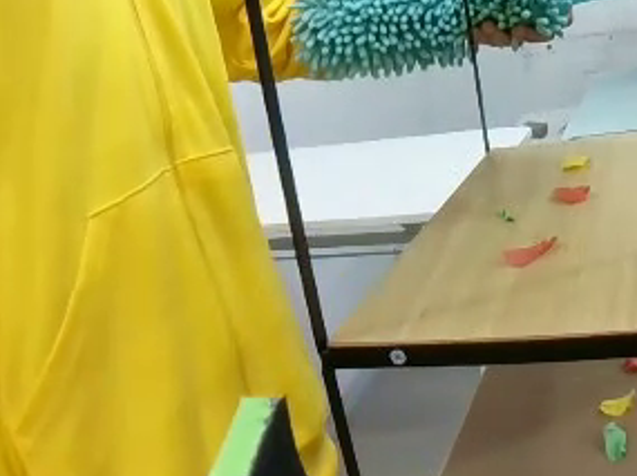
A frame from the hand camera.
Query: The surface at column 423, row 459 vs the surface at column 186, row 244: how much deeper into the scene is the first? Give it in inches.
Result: 60 in.
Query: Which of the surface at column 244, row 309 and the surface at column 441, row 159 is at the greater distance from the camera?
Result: The surface at column 441, row 159.
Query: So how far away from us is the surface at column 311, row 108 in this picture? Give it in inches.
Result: 101 in.
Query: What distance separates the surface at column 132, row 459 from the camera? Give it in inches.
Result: 21 in.
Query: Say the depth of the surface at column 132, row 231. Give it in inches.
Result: 21 in.
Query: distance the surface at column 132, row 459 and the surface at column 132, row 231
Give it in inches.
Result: 6 in.
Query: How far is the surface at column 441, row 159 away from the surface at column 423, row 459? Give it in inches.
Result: 38 in.
